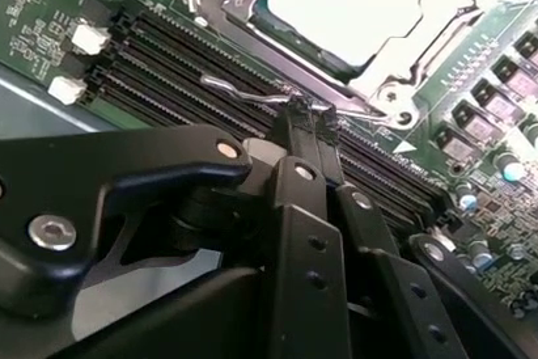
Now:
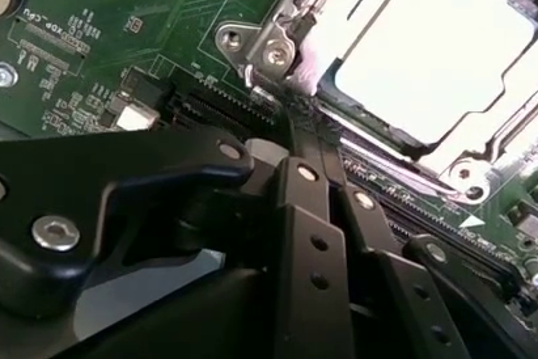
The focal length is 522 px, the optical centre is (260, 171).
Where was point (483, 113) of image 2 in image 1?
[404, 38]
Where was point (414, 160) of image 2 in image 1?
[345, 84]
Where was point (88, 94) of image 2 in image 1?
[50, 21]
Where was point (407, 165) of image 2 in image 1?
[340, 90]
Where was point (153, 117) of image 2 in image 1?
[105, 37]
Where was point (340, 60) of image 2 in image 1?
out of view
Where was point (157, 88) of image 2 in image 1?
[108, 9]
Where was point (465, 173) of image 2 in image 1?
[392, 97]
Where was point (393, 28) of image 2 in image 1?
out of view
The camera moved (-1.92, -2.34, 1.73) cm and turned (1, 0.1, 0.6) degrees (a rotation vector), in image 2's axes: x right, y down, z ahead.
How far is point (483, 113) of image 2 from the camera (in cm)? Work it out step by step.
In image 1: (404, 38)
Lens distortion: small
Without the rotation = (404, 38) rotated by (-1, -0.1, -0.6) degrees = (401, 46)
Shift in x = 401 - 483 = -82 px
Pixels from centre = 401 - 260 = 141 px
Depth = (focal length * move right - pixels from centre * move ahead) / shift = (522 * (-1.92) - 141 * 1.73) / (-82) = (-1002.24 - 243.93) / (-82) = -1246.17 / (-82) = 15.2 cm
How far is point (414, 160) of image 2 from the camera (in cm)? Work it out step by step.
In image 1: (345, 84)
Lens distortion: small
Without the rotation = (345, 84) rotated by (-1, -0.1, -0.6) degrees = (343, 92)
Shift in x = 343 - 414 = -71 px
Pixels from centre = 343 - 260 = 83 px
Depth = (focal length * move right - pixels from centre * move ahead) / shift = (522 * (-1.92) - 83 * 1.73) / (-71) = (-1002.24 - 143.59) / (-71) = -1145.83 / (-71) = 16.1 cm
